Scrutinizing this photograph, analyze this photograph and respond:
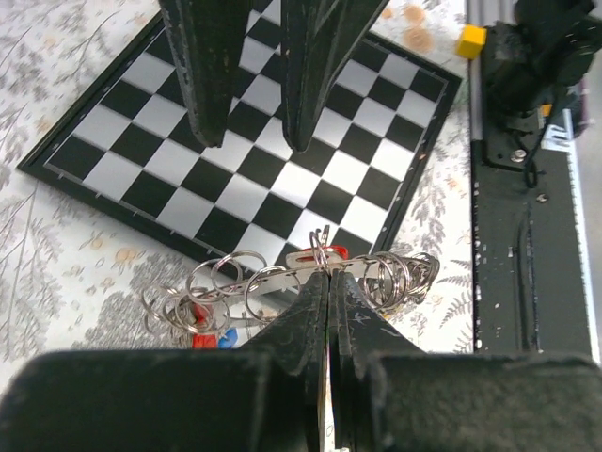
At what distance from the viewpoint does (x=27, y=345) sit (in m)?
0.335

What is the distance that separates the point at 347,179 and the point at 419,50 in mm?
215

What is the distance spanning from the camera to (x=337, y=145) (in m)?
0.398

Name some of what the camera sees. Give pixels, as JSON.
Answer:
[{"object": "keyring", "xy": [264, 282]}]

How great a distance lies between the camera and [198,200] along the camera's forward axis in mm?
367

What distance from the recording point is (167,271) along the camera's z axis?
0.364 metres

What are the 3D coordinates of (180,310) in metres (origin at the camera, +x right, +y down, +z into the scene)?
(-0.095, 0.067, 0.332)

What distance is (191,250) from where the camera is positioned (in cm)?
35.2

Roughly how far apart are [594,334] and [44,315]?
1.641 ft

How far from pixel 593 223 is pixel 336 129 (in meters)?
0.303

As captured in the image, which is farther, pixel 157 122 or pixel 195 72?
pixel 157 122

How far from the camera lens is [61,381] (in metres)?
0.033

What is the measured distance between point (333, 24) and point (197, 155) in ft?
0.901

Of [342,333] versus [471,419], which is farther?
[342,333]

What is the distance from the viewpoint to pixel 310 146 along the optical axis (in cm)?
39.5

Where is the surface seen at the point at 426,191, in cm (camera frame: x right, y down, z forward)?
(13.2, -3.6, 41.3)

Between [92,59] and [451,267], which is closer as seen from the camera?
[451,267]

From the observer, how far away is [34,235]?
0.365m
